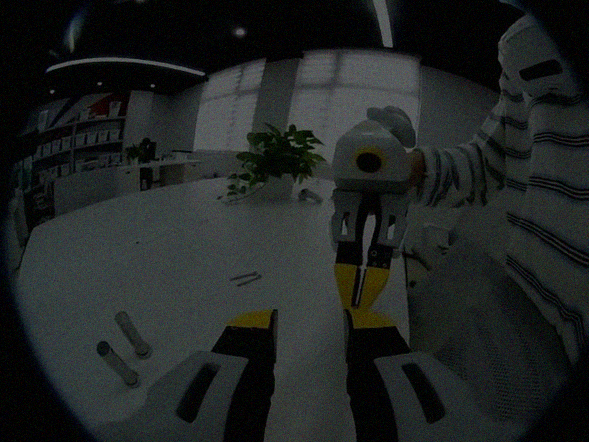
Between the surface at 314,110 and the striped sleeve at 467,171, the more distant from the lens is the surface at 314,110.
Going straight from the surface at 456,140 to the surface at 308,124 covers 6.5 ft.
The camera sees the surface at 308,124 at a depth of 8.0 ft.
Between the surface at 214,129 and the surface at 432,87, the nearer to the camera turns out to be the surface at 432,87.
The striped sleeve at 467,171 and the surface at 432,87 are 8.4 ft apart.
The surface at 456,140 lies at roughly 5.6 ft from the camera.
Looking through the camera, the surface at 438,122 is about 5.7 ft away.
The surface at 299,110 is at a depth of 8.0 ft.
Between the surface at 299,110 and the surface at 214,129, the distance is 6.2 ft.
